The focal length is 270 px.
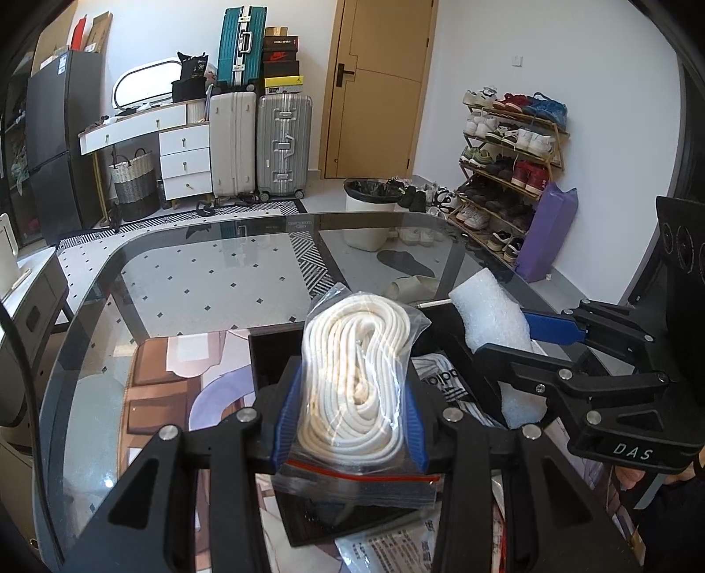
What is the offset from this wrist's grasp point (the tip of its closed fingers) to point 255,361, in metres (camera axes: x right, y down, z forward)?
(-0.052, 0.003, 0.009)

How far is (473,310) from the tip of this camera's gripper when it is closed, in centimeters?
7.0

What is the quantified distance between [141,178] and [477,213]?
7.433 feet

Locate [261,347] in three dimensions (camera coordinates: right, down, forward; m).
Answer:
(-0.053, 0.032, 0.151)

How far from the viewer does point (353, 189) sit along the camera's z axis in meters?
1.197

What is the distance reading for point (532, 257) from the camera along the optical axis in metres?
1.179

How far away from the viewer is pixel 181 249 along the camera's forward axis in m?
0.377

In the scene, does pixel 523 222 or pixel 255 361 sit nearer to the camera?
pixel 255 361

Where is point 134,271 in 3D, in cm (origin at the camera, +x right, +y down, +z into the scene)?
(-33.9, -3.4, 32.2)

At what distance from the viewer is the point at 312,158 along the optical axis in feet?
6.781

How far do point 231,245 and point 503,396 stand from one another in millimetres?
406

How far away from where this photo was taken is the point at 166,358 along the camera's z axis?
203 mm

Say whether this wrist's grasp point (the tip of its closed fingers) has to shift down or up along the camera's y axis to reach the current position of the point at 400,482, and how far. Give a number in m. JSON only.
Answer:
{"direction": "down", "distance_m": 0.041}

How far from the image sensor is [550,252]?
3.817 ft

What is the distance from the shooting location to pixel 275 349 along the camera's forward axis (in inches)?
6.15

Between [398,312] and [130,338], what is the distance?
279mm

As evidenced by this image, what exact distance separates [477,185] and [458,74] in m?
1.031

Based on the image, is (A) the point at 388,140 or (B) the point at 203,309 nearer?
(B) the point at 203,309

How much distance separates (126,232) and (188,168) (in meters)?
0.579

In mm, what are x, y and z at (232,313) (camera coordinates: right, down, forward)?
(-128, 22, 273)

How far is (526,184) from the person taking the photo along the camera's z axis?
114.2 cm

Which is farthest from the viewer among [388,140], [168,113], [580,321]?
[388,140]

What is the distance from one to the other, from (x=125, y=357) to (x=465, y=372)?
32.3cm

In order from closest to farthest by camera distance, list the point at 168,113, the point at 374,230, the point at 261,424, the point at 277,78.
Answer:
the point at 261,424, the point at 374,230, the point at 168,113, the point at 277,78

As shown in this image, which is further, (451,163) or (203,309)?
(451,163)

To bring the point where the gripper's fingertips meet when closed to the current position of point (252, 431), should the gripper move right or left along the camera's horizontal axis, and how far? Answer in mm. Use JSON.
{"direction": "left", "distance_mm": 30}

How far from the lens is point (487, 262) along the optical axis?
0.445m
